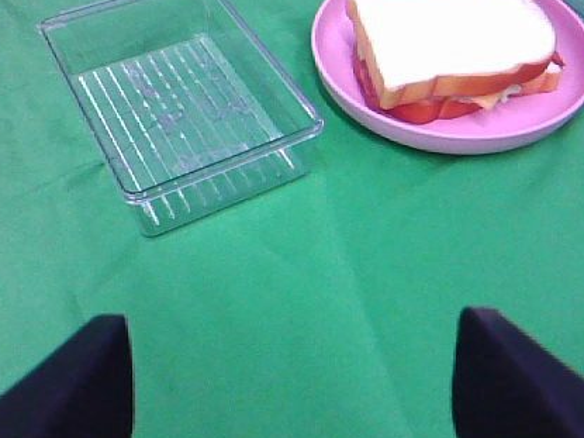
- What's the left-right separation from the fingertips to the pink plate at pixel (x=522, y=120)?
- Right: 173 mm.
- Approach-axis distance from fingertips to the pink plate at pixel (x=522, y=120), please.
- About 380 mm.
